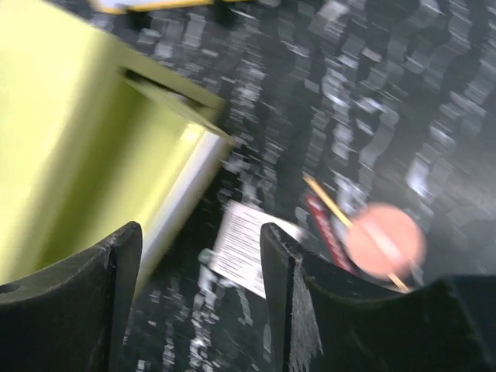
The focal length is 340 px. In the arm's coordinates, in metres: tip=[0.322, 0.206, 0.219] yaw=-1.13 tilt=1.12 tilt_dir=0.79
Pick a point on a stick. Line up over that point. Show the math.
Stick: pixel (322, 225)
Where the gripper would land: (329, 232)
Gap right in the image ≈ -0.006 m
Gap up in the image ≈ 0.007 m
Image right, in the arm's axes = (cos(yaw), sin(yaw)) = (cos(-1.13), sin(-1.13)) = (0.427, -0.904)
Image up, in the arm's axes = (-sin(yaw), cos(yaw)) = (0.904, 0.427)
Move = gap right × image right + gap up × image up = -0.006 × (0.427, -0.904) + 0.007 × (0.904, 0.427) = (0.004, 0.008) m
New position = tip + move = (0.322, 0.206) + (0.004, 0.008) = (0.326, 0.214) m
Length of the move = √(0.004² + 0.008²) = 0.009 m
Lined up before moving (within 0.02 m)? 0.009 < 0.02, so yes
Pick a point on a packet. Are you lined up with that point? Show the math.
Packet: pixel (245, 248)
Where the gripper would land: (329, 232)
Gap right in the image ≈ -0.088 m
Gap up in the image ≈ -0.015 m
Image right, in the arm's axes = (cos(yaw), sin(yaw)) = (cos(-1.13), sin(-1.13)) = (0.427, -0.904)
Image up, in the arm's axes = (-sin(yaw), cos(yaw)) = (0.904, 0.427)
Move = gap right × image right + gap up × image up = -0.088 × (0.427, -0.904) + (-0.015) × (0.904, 0.427) = (-0.051, 0.073) m
New position = tip + move = (0.322, 0.206) + (-0.051, 0.073) = (0.271, 0.279) m
Length of the move = √((-0.051)² + 0.073²) = 0.089 m
Lined up (within 0.02 m)? 0.089 ≥ 0.02, so no
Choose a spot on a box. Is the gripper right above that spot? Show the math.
Box: pixel (66, 155)
Where the gripper would land: (329, 232)
Gap right in the image ≈ -0.171 m
Gap up in the image ≈ 0.066 m
Image right, in the arm's axes = (cos(yaw), sin(yaw)) = (cos(-1.13), sin(-1.13)) = (0.427, -0.904)
Image up, in the arm's axes = (-sin(yaw), cos(yaw)) = (0.904, 0.427)
Move = gap right × image right + gap up × image up = -0.171 × (0.427, -0.904) + 0.066 × (0.904, 0.427) = (-0.013, 0.183) m
New position = tip + move = (0.322, 0.206) + (-0.013, 0.183) = (0.309, 0.389) m
Length of the move = √((-0.013)² + 0.183²) = 0.183 m
Lined up (within 0.02 m)? 0.183 ≥ 0.02, so no
